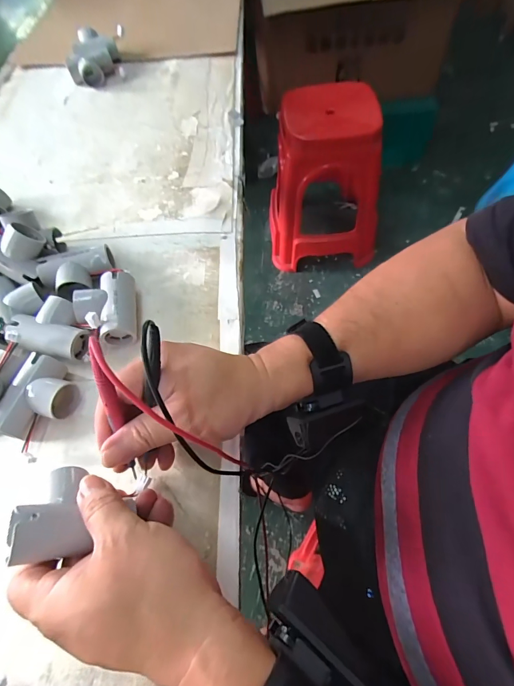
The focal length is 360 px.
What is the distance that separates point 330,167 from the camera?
41.14 inches

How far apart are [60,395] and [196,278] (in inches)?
7.20

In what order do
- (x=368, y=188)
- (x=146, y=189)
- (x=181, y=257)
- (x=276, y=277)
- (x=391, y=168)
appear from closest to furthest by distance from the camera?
(x=181, y=257) < (x=146, y=189) < (x=368, y=188) < (x=276, y=277) < (x=391, y=168)

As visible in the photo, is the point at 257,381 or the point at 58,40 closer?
the point at 257,381

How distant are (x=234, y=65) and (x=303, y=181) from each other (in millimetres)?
515

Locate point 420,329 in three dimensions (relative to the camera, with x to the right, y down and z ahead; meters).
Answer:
(0.135, -0.011, 0.299)

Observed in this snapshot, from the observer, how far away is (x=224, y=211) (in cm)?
45.9

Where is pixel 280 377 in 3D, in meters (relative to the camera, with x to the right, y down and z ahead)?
(0.018, 0.026, 0.276)

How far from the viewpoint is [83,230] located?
17.96 inches

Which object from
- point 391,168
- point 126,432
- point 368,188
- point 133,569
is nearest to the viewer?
point 133,569

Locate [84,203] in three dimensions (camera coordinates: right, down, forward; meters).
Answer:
(-0.226, -0.183, 0.486)

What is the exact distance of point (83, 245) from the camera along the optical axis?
44.6 centimetres

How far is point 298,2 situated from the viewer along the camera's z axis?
1071 millimetres

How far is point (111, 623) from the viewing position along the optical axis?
0.601 ft

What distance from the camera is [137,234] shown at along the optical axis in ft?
1.467

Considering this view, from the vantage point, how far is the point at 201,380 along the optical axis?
0.830 ft

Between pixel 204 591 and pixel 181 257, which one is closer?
pixel 204 591

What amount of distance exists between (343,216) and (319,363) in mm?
1427

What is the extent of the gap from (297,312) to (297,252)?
0.211m

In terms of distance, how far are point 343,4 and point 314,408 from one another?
132.4cm

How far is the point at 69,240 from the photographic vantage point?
1.473 ft

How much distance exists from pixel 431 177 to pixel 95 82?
1404 millimetres

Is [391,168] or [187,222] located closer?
[187,222]
